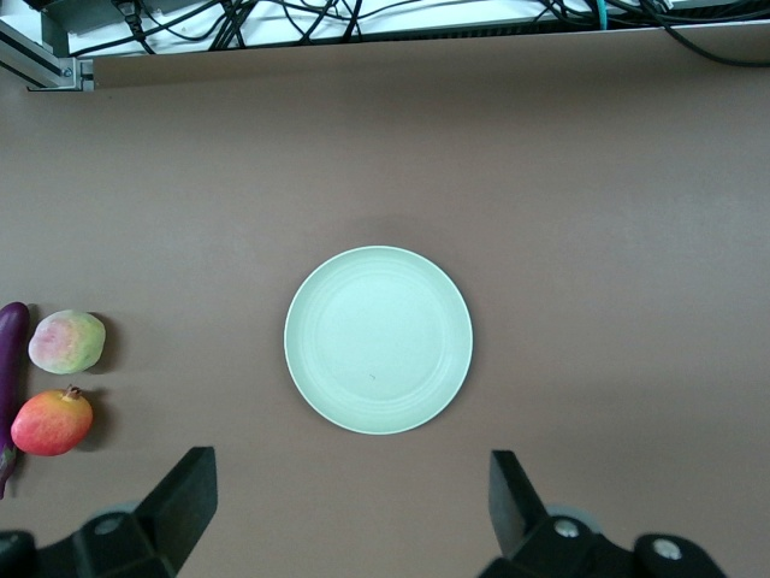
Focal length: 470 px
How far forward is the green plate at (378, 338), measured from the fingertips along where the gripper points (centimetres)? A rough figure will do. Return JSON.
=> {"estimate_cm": 41}
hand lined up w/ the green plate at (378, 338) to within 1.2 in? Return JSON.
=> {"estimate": false}
